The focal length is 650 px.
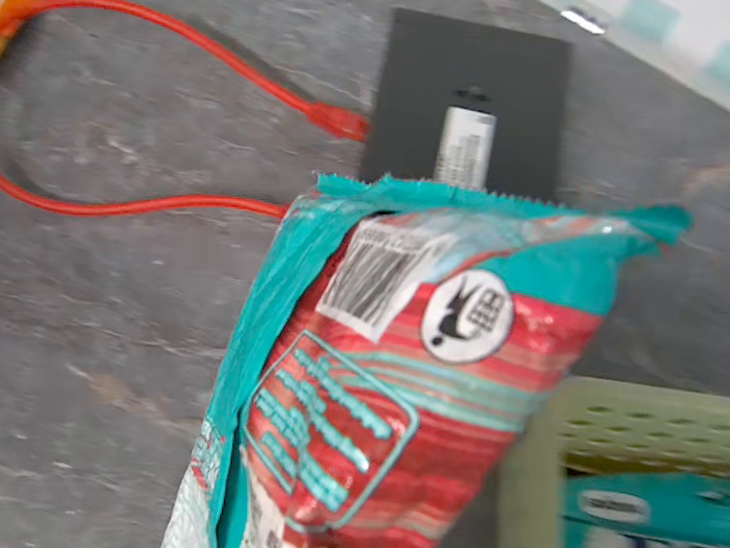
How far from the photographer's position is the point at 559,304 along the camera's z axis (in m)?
0.083

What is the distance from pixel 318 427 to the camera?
9.3 centimetres

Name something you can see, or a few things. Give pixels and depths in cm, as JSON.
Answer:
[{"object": "teal bag", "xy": [395, 392], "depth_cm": 8.7}]

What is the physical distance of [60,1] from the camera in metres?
0.389

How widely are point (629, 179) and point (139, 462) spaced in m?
0.295

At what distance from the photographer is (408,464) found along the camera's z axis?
0.083 m

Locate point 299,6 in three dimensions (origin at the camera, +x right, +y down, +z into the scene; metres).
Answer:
(-0.043, -0.152, 0.412)

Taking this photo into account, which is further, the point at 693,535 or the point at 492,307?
the point at 693,535

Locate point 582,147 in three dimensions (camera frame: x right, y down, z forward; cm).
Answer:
(11.9, -6.4, 38.7)

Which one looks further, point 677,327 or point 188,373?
point 677,327

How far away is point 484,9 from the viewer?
42.5cm

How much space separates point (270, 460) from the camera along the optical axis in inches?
3.93

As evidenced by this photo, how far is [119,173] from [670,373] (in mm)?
301

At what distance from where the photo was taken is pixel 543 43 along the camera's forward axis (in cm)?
38.3

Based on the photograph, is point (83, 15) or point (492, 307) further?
point (83, 15)

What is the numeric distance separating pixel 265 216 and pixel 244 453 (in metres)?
0.245

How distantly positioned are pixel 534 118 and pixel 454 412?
0.300m

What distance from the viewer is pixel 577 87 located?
1.332ft
